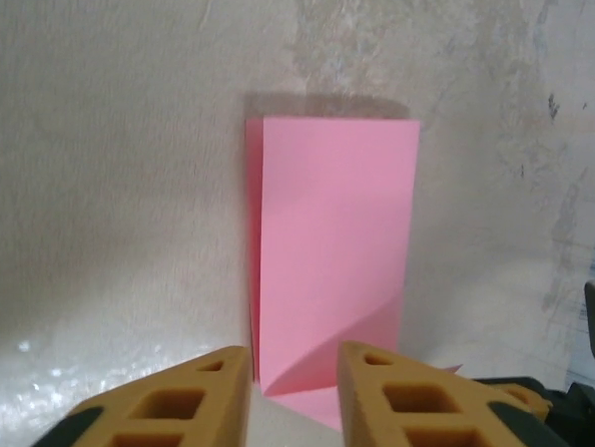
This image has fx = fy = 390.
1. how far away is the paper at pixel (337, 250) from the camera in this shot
16.2 cm.
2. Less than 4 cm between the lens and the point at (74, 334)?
No.
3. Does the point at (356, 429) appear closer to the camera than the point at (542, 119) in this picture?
Yes.
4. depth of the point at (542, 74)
30.7 cm.
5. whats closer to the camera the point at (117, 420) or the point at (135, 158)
The point at (117, 420).
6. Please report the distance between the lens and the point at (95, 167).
10.0 cm.
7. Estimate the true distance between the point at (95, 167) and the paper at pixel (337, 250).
9.6 cm.
